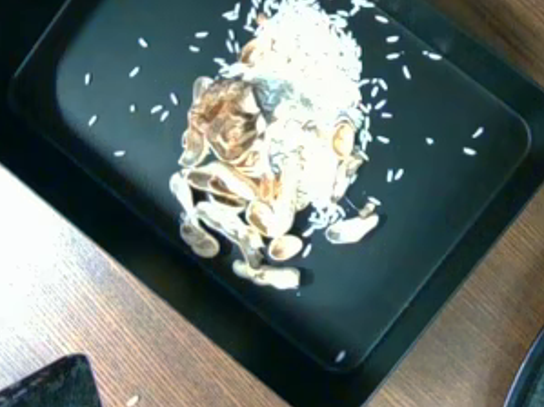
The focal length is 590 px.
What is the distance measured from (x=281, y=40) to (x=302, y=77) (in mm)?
23

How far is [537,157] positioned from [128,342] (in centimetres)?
24.3

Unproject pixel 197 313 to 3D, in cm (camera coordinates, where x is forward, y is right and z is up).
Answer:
(30.4, -3.4, -5.3)

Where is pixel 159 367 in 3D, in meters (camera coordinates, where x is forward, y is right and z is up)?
(0.348, -0.060, -0.090)

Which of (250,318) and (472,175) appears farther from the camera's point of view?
(250,318)

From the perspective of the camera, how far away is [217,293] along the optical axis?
1.070ft

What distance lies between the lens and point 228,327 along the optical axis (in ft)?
1.009

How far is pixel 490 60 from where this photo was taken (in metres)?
0.260

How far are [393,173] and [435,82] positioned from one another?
52 mm

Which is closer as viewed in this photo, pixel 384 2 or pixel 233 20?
pixel 384 2

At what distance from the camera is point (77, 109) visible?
351mm

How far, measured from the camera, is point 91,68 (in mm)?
348

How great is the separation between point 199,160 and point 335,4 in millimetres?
109

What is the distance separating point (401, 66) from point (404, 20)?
0.023 m

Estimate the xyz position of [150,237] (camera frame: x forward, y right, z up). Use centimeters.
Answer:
(33.7, -6.3, -1.8)

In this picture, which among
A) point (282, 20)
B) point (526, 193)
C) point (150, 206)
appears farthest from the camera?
point (150, 206)

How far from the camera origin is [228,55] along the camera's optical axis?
0.325 metres

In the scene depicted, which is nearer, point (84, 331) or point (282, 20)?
point (282, 20)

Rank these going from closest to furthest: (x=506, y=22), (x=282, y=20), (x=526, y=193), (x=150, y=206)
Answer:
(x=526, y=193), (x=506, y=22), (x=282, y=20), (x=150, y=206)

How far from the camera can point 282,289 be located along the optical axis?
0.323 m

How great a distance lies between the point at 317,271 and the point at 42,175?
154mm

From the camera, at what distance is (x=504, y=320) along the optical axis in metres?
0.292

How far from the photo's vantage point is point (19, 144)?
0.352 meters
